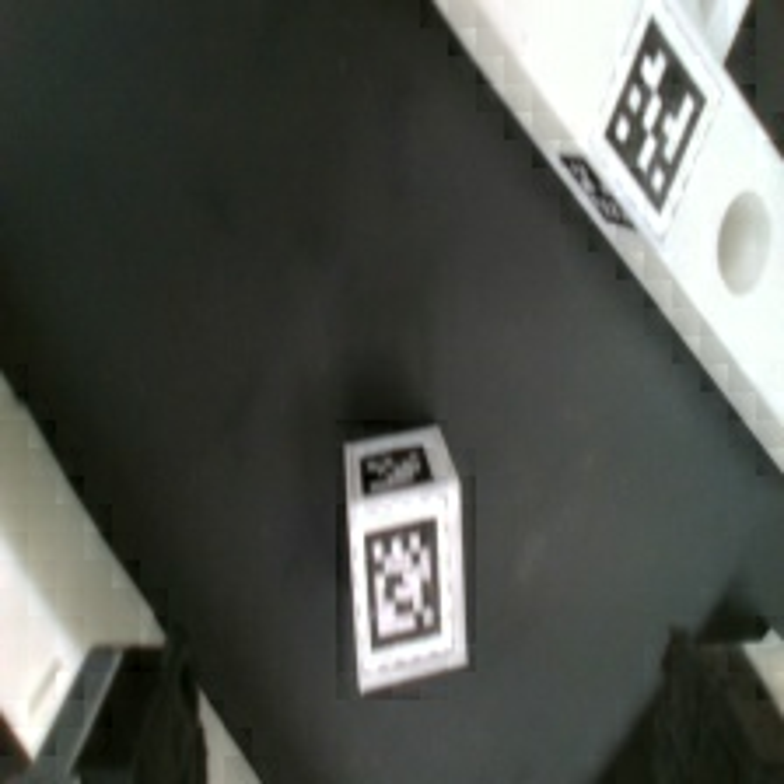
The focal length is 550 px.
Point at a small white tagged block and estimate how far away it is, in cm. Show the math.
Location: (404, 488)
Edges: (350, 562), (458, 556)
Apparent size = sqrt((458 - 350)^2 + (562 - 556)^2) = 108 px
Physical size ≈ 2.9 cm
Distance from the camera = focal length * physical size / apparent size = 550 * 2.9 / 108 = 14.8 cm
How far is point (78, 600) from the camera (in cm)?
14.8
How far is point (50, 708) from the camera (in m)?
0.142
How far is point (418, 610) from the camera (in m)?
0.150
